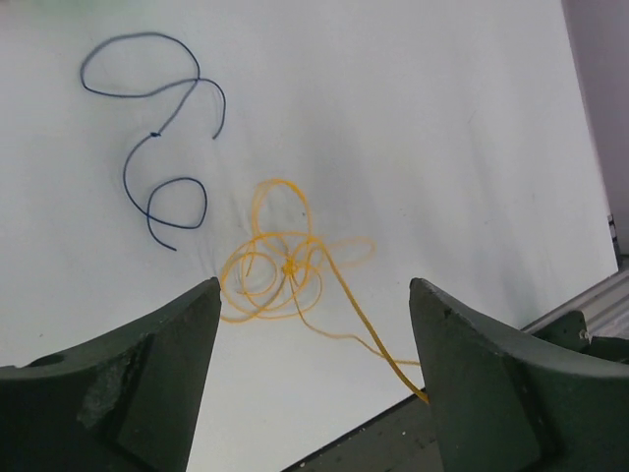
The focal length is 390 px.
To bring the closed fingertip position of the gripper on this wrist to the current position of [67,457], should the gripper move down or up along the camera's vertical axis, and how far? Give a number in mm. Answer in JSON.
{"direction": "down", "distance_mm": 19}

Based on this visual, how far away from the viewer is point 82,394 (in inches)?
2.43

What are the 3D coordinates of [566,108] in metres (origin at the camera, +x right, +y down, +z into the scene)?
(0.390, -0.204, 0.596)

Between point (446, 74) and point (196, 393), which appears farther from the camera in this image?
point (446, 74)

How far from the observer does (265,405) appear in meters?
0.39

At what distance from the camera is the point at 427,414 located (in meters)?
0.47

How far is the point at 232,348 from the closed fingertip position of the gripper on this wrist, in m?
0.26

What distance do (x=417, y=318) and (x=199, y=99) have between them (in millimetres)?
321

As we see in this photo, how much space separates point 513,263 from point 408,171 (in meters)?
0.21

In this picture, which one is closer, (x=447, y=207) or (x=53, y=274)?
(x=53, y=274)

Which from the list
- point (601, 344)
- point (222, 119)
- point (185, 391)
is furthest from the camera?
point (601, 344)

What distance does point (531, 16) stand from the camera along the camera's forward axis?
568mm

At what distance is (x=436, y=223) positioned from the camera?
0.48 m

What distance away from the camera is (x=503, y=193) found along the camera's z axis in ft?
1.76

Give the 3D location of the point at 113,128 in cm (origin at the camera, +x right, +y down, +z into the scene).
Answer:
(-18.2, -9.9, 33.9)

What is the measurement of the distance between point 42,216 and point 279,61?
0.27 m

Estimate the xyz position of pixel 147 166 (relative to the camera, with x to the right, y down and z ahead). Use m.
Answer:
(-0.156, -0.066, 0.350)

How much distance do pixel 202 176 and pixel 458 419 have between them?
32.7 centimetres

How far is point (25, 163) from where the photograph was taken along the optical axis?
1.023 ft

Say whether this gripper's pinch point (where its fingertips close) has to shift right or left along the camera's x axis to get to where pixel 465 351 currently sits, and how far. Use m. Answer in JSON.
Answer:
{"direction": "right", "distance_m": 0.038}

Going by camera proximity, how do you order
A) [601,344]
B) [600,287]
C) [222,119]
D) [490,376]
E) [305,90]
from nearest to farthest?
[490,376]
[222,119]
[305,90]
[601,344]
[600,287]

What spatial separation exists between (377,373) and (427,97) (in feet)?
1.13

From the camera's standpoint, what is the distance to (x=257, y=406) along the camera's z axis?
0.39 metres

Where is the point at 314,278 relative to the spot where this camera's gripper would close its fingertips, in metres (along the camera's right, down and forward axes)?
(-0.001, 0.025, 0.266)

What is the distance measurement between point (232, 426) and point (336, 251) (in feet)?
0.68

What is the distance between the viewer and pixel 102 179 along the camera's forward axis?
13.17 inches

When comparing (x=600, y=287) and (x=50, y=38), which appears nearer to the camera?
(x=50, y=38)
